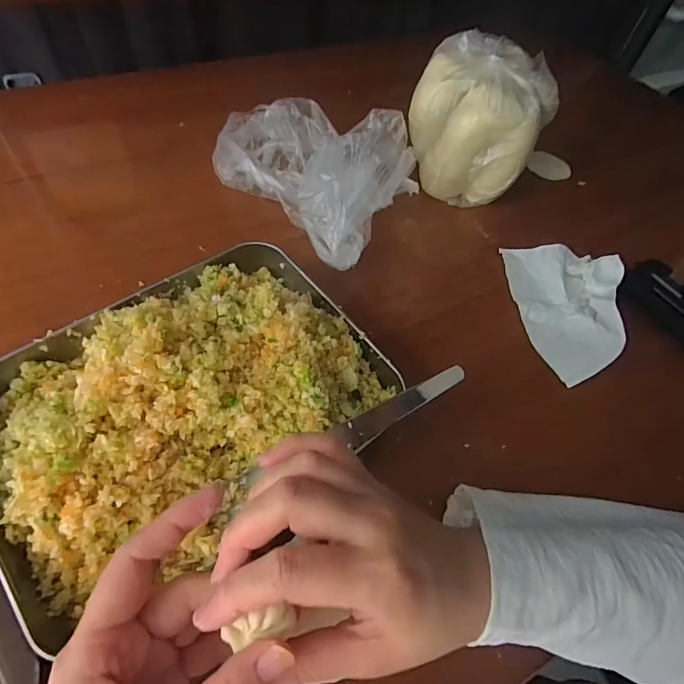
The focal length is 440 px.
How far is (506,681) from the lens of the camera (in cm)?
26.3

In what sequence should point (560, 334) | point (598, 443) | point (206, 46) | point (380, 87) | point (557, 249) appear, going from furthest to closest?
point (206, 46) > point (380, 87) > point (557, 249) > point (560, 334) > point (598, 443)

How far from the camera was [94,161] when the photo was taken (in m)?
0.489

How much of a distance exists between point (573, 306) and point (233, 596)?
0.383m

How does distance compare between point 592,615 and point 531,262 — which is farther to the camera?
point 531,262

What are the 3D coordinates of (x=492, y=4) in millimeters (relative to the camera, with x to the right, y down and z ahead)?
(340, -764, 1003)

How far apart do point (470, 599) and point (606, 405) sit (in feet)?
0.774

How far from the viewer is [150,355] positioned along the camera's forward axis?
266mm

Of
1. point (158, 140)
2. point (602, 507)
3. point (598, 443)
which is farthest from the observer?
point (158, 140)

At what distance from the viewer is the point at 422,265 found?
17.60 inches

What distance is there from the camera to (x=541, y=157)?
0.561 metres

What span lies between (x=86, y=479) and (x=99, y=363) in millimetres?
68

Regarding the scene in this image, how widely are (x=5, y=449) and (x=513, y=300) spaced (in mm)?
411

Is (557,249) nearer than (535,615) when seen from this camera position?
No

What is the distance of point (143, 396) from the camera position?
267 millimetres

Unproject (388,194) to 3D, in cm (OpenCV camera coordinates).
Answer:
(4.3, -13.6, 40.9)

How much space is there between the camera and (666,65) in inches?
50.64

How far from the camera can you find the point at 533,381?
0.371 m

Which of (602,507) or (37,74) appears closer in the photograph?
(602,507)

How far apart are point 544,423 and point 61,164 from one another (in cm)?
54.9

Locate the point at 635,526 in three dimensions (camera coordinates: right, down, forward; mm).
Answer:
(185, 117, 280)

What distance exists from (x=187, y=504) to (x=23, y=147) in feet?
1.619

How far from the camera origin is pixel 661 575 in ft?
0.809
